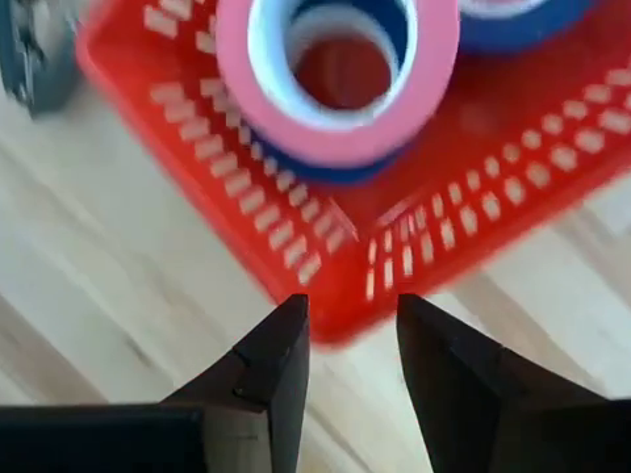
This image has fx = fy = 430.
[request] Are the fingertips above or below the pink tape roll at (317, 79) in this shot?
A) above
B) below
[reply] B
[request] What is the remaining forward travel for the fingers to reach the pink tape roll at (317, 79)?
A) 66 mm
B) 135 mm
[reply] A
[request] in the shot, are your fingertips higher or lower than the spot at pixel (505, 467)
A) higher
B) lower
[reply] A
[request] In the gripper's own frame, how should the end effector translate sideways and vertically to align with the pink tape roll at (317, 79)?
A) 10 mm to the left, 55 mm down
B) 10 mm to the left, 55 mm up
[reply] B
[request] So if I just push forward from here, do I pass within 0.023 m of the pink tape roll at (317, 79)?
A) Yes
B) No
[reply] B
